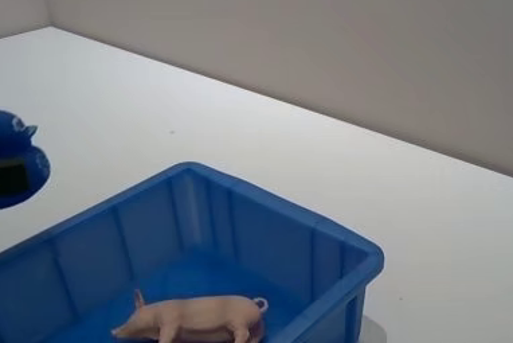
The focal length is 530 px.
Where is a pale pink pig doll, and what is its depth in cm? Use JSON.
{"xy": [210, 322], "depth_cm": 32.4}
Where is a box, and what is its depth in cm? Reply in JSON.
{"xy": [31, 315], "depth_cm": 32.7}
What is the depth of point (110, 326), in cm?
35.1
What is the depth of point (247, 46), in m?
0.645
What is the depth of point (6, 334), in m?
0.317
